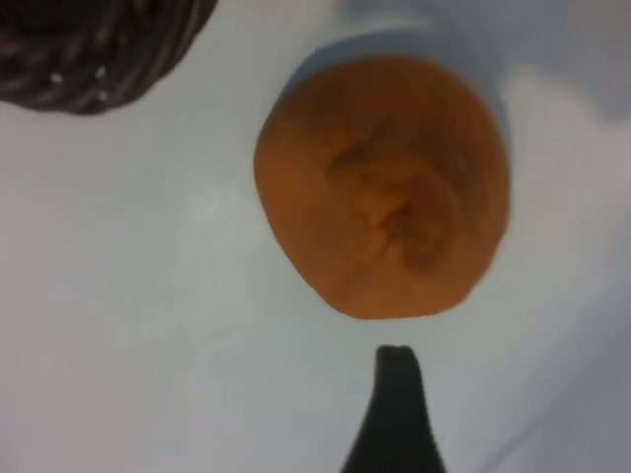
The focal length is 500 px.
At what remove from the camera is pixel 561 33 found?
18.3 centimetres

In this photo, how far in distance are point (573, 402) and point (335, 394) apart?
10.5cm

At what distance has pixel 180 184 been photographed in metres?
0.201

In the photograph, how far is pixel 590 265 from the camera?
0.683ft

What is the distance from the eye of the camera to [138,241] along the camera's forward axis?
20.7 centimetres

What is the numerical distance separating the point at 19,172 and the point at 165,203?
0.058m

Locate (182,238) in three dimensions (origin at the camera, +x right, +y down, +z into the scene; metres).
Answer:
(-0.055, 0.005, 0.207)

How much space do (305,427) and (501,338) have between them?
0.311 feet

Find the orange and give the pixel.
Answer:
(385, 186)

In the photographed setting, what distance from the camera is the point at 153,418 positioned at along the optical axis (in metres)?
0.228

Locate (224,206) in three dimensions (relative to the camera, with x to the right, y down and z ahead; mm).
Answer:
(-38, -8, 203)

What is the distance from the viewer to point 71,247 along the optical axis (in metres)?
0.208

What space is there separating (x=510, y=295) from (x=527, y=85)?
0.084 m

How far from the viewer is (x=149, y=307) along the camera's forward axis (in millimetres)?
214

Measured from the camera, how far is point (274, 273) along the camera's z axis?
21.0 cm
